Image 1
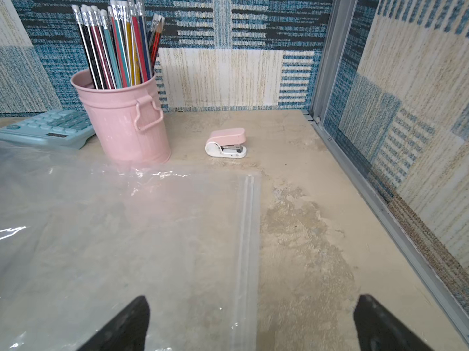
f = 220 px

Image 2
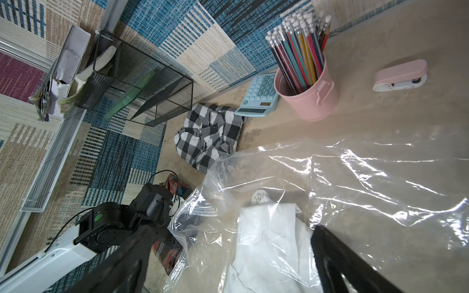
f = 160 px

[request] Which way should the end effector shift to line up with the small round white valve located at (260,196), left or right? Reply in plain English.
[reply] Horizontally, the small round white valve located at (260,196) is offset from the gripper to the right.
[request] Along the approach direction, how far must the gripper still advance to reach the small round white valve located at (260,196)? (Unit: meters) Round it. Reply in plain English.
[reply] Looking down the gripper's axis, the fingertips are behind the small round white valve located at (260,196) by 0.25 m.
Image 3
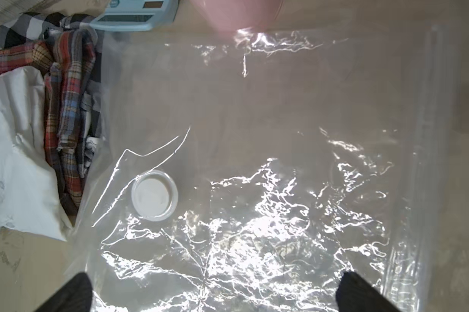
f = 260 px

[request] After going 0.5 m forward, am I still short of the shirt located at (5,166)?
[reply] No.
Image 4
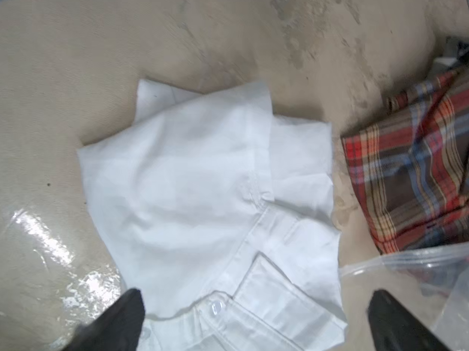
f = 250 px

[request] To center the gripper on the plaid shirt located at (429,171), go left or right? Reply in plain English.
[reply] With the gripper as reference, the plaid shirt located at (429,171) sits to the right.
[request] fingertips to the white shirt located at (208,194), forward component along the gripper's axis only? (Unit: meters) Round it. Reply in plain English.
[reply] Along the tool axis, the white shirt located at (208,194) sits beyond the tool tip by 0.12 m.
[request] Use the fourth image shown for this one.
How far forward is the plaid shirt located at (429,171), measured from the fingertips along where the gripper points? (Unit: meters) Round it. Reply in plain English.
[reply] Only counting the approach direction, the plaid shirt located at (429,171) is forward of the fingertip plane by 0.21 m.
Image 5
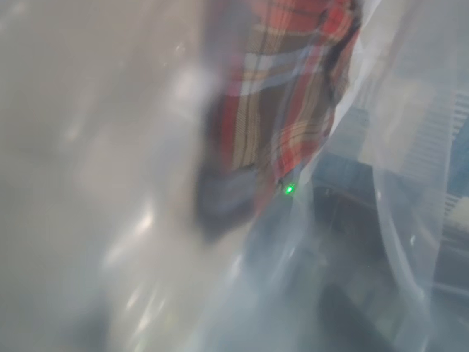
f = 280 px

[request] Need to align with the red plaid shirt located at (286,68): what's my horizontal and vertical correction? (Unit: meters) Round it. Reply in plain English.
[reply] The gripper is lined up with the red plaid shirt located at (286,68) once it moves 0.04 m right and 0.05 m up.
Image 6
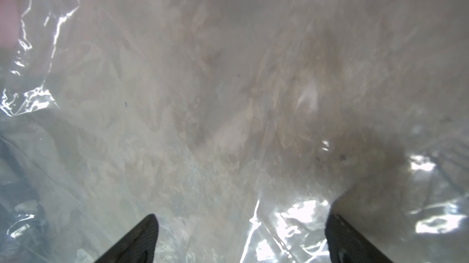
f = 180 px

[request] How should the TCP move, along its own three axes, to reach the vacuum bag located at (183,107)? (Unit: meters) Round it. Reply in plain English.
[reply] Seen from the gripper's frame, the fingertips reach the vacuum bag located at (183,107) by moving 0.04 m left, 0.05 m up and 0.05 m forward.
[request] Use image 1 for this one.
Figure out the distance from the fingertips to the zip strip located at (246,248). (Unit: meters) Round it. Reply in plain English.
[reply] The straight-line distance between the gripper tips and the zip strip located at (246,248) is 0.15 m.
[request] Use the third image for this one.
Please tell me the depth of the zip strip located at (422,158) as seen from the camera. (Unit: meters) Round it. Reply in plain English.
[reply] In camera coordinates, the zip strip located at (422,158) has a depth of 0.21 m.
